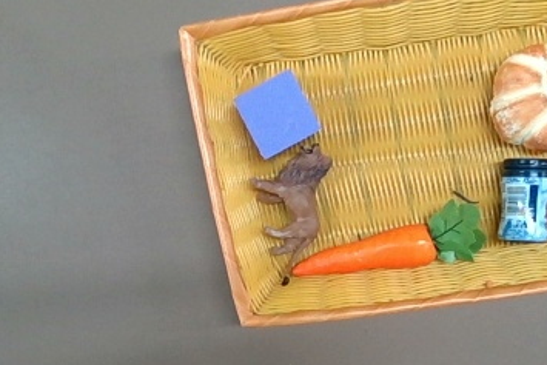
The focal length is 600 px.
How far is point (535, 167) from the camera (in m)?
0.55
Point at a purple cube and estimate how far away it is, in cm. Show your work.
Position in the image: (275, 108)
Opposite edges: (261, 83), (293, 144)
Size in pixels = √((293 - 261)² + (144 - 83)²) = 69 px
True size ≈ 6.2 cm
Depth = focal length · true size / size in pixels = 600 · 6.2 / 69 = 53.9 cm
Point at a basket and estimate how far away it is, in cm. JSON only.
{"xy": [395, 65], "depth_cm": 58.5}
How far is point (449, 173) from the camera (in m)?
0.59
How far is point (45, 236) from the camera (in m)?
0.63
